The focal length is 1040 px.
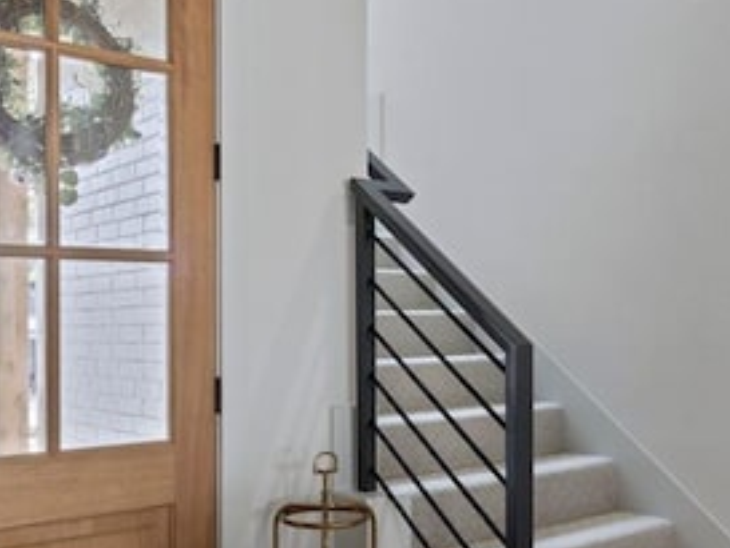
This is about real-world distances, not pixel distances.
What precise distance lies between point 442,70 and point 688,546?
2.30 m

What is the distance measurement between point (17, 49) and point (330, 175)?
0.92m

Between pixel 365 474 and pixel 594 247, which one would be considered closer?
pixel 365 474

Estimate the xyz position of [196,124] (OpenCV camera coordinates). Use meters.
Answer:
(-0.44, -0.40, 2.79)

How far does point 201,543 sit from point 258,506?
0.18m

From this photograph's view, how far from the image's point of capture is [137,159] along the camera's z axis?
2709mm

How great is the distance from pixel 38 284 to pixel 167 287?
319 millimetres

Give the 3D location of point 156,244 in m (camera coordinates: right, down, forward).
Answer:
(-0.52, -0.08, 2.73)

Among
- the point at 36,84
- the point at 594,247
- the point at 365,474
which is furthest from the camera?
the point at 594,247

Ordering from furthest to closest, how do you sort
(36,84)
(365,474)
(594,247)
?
(594,247) → (365,474) → (36,84)

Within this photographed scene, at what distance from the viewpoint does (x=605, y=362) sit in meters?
3.76

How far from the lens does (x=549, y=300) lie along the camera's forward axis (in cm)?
404

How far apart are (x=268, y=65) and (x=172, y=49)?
283 millimetres

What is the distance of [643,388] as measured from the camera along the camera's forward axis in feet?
11.8

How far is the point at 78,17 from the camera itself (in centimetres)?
262

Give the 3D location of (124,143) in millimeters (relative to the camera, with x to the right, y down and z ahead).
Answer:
(-599, -335, 2690)

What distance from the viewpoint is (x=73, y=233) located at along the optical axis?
8.58 feet

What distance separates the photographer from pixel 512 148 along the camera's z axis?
4.22m

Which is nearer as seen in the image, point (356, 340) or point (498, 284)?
point (356, 340)

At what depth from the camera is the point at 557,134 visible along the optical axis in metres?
3.99

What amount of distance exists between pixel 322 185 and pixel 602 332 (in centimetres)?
135

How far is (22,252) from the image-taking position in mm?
2533

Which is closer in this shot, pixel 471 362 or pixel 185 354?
pixel 185 354
